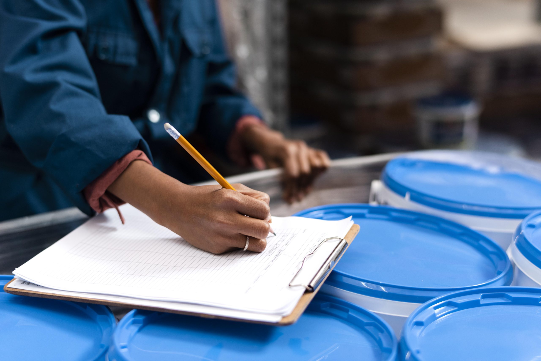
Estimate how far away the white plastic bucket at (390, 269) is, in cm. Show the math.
Edges: (296, 214), (507, 256)
Real size ≈ 29.1 cm
Apparent size = √((507 - 296)² + (256 - 214)²) = 215 px
Focal length ≈ 470 px
Depth = focal length · real size / apparent size = 470 · 29.1 / 215 = 63.6 cm
